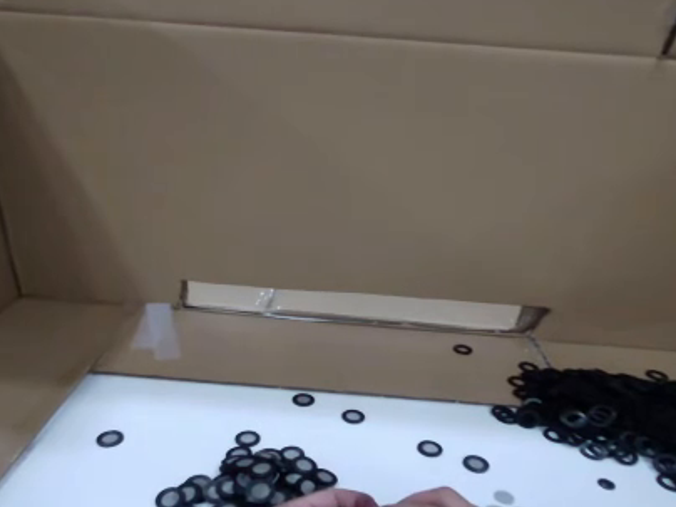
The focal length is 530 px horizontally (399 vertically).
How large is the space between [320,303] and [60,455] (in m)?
0.45

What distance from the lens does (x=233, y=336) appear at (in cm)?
67.3

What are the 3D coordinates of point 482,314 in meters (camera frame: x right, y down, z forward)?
(0.217, 0.126, 0.803)

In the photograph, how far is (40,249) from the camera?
69.2 cm

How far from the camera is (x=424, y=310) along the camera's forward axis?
0.81m

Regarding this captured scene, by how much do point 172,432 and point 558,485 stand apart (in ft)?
1.20

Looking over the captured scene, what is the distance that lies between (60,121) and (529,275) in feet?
2.01

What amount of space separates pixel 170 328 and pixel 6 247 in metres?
0.27

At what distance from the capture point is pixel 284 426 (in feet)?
1.67

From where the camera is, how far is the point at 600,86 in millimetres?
581

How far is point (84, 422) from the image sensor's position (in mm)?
487

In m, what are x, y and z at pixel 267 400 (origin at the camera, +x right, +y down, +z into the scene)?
(-0.077, 0.213, 0.549)

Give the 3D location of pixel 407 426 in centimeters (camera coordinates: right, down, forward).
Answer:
(7.1, 24.0, 52.8)

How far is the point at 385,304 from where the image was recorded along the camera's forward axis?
81.7 centimetres

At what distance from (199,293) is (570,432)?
543 mm

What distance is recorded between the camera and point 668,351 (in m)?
0.76

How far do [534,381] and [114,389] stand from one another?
47.6 centimetres

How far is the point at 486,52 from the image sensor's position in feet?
1.83
